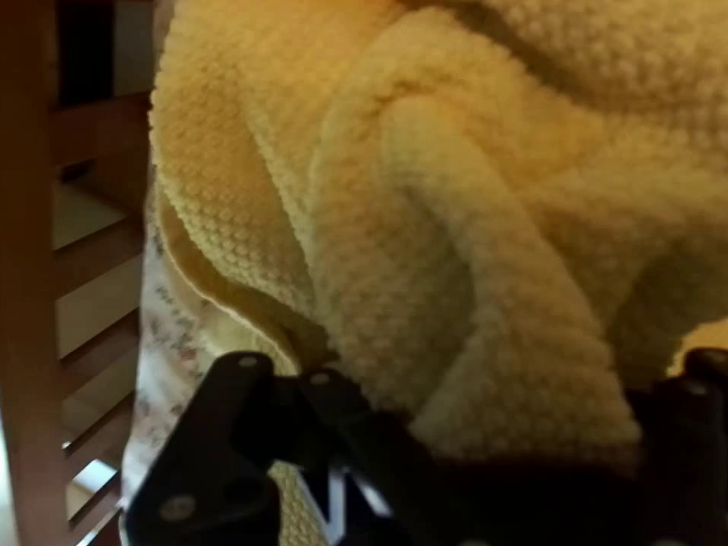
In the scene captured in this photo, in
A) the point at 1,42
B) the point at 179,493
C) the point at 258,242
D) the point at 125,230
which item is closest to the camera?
the point at 179,493

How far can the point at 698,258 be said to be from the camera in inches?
3.69

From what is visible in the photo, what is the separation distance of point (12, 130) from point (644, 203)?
31.5 cm

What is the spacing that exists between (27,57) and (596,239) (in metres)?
0.31

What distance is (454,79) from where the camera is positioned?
102 mm

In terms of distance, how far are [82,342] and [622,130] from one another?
41.2cm

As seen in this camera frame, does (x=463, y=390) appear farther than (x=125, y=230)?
No

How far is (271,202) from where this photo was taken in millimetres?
124

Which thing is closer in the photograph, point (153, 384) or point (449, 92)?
point (449, 92)

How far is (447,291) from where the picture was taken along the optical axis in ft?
0.33

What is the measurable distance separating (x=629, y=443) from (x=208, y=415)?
0.247 feet

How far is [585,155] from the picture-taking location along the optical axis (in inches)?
3.93

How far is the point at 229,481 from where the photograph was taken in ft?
0.29

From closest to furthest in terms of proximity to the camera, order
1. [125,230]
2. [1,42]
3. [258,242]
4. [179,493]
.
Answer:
[179,493]
[258,242]
[1,42]
[125,230]

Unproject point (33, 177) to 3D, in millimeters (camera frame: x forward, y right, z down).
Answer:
(315, -191, -55)

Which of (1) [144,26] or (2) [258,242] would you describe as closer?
(2) [258,242]

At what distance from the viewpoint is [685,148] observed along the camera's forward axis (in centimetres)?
9.4

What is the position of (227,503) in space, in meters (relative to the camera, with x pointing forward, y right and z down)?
(0.087, -0.022, 0.037)

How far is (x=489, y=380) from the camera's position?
0.09 m

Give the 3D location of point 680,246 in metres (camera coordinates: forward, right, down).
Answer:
(0.093, 0.052, -0.004)

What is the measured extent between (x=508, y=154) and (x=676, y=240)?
3.1 cm

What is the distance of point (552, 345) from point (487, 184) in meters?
0.03

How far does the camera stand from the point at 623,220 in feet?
0.31
